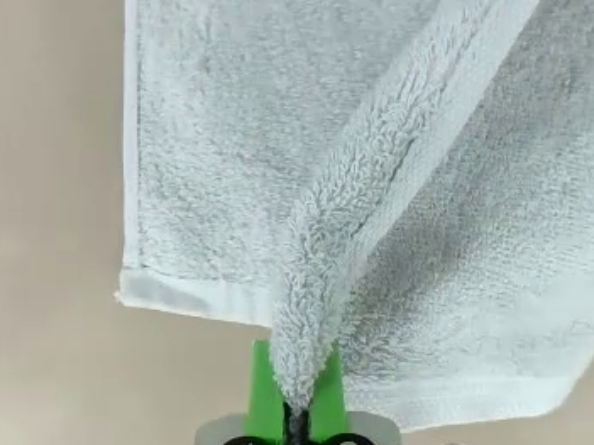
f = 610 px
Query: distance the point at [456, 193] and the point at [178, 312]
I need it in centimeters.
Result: roughly 12.0 cm
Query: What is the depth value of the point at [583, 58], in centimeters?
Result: roughly 17.2 cm
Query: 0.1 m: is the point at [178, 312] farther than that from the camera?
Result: yes
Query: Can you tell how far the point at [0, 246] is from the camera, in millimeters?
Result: roughly 246 mm
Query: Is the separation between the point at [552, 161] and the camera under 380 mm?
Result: yes
